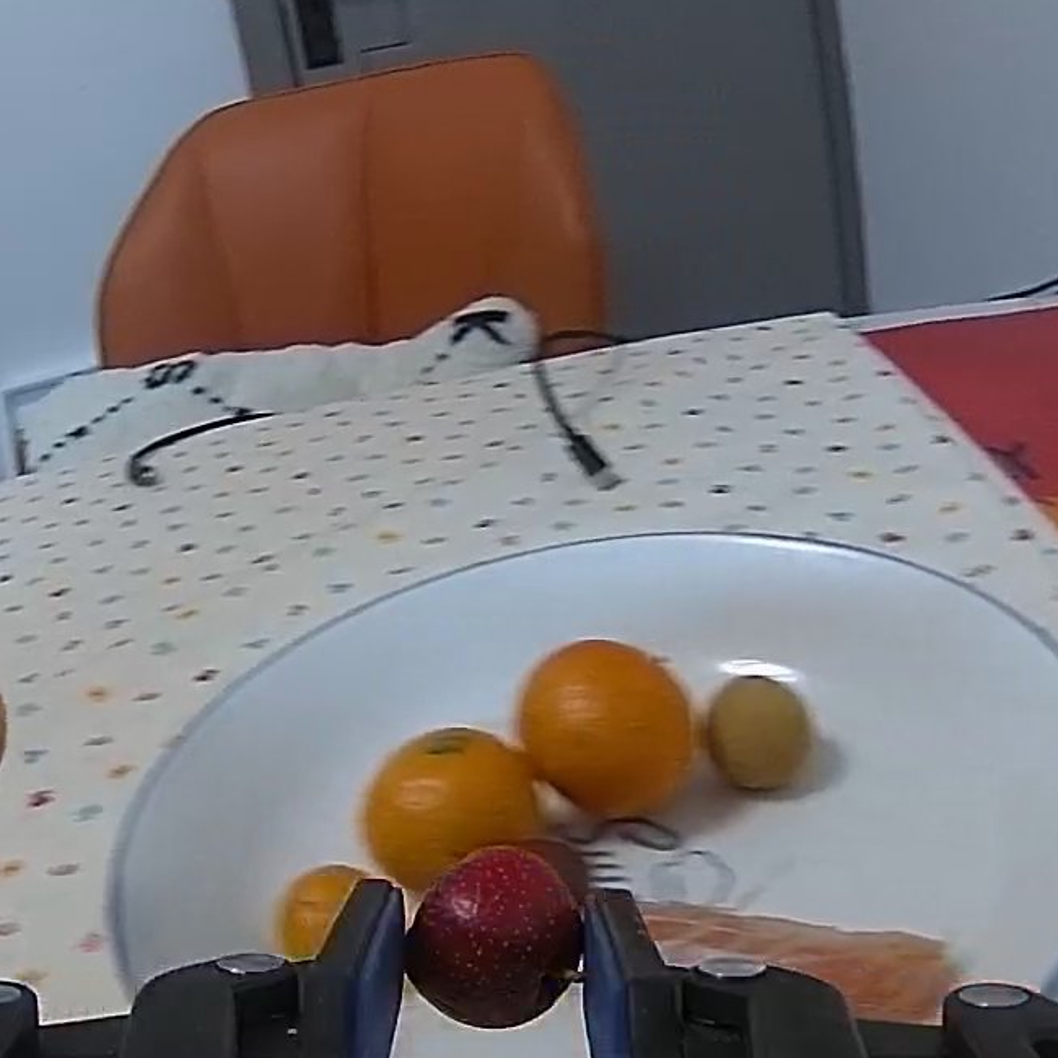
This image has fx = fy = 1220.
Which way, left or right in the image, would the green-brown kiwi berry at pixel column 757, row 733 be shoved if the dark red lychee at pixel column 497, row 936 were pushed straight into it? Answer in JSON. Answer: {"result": "right"}
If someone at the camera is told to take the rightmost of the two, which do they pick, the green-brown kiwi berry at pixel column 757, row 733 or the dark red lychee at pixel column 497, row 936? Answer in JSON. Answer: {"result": "the green-brown kiwi berry"}
